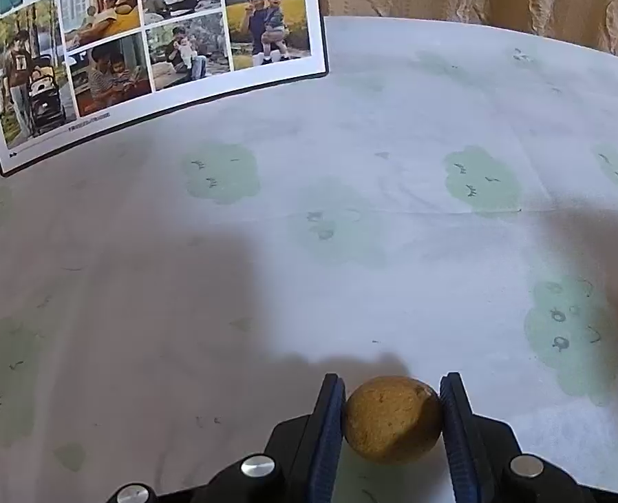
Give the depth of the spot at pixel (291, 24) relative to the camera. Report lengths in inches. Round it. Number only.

13

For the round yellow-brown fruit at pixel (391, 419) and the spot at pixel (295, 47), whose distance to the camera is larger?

spot at pixel (295, 47)

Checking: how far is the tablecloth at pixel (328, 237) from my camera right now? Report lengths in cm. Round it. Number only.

20

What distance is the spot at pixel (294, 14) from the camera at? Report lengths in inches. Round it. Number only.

12

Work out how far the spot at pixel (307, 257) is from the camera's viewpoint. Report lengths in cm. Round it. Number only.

19

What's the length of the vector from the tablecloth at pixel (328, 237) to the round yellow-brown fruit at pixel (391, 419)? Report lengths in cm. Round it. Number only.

11

